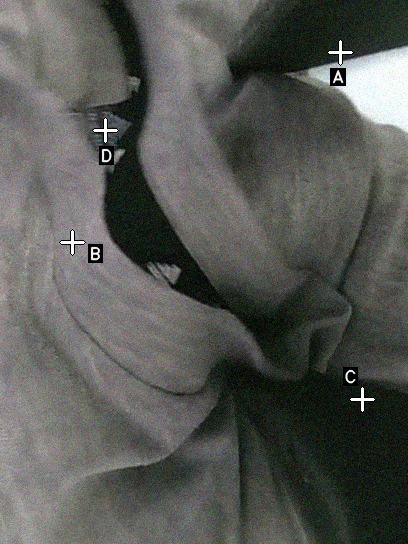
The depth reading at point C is 128 mm.
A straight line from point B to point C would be 72 mm long.
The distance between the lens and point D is 132 mm.
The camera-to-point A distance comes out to 130 mm.
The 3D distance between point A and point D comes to 60 mm.
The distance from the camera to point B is 113 mm.
